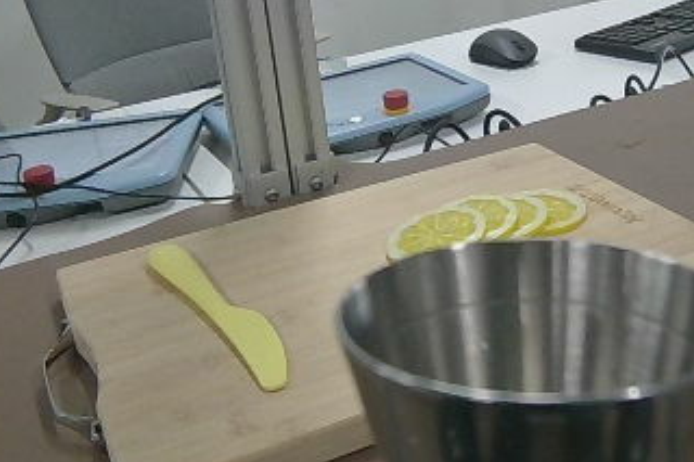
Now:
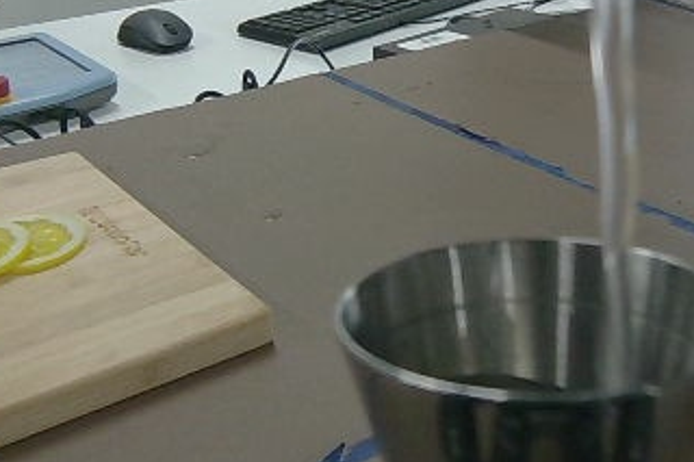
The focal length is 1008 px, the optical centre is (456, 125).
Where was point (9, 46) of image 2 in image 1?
[389, 65]
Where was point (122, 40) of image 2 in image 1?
[474, 58]
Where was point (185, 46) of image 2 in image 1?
[530, 62]
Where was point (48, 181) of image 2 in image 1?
[527, 165]
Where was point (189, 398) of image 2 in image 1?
out of view
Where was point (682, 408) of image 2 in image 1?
on the gripper
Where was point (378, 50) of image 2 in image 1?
out of view
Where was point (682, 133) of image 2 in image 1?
out of view
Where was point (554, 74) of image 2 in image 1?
out of view
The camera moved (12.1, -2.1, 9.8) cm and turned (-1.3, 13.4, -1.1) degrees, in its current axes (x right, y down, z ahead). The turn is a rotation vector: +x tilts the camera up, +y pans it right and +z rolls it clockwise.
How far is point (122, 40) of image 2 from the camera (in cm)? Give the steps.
Same point in image 1: (474, 58)
Lens distortion: small
Corrected for the turn = (474, 58) rotated by (1.3, -13.4, 1.1) degrees = (236, 31)
Parallax in x = 236 - 122 = 114 px
Pixels from centre = 236 - 456 = -220 px
Depth = (focal length * move right - pixels from centre * move ahead) / parallax = (1008 * 12.1 - (-220) * 9.8) / 114 = (12196.8 - (-2156)) / 114 = 14352.8 / 114 = 125.9 cm
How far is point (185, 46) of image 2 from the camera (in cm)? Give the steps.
Same point in image 1: (530, 62)
Lens distortion: small
Corrected for the turn = (530, 62) rotated by (1.3, -13.4, 1.1) degrees = (294, 37)
Parallax in x = 294 - 185 = 109 px
Pixels from centre = 294 - 456 = -162 px
Depth = (focal length * move right - pixels from centre * move ahead) / parallax = (1008 * 12.1 - (-162) * 9.8) / 109 = (12196.8 - (-1587.6)) / 109 = 13784.4 / 109 = 126.5 cm
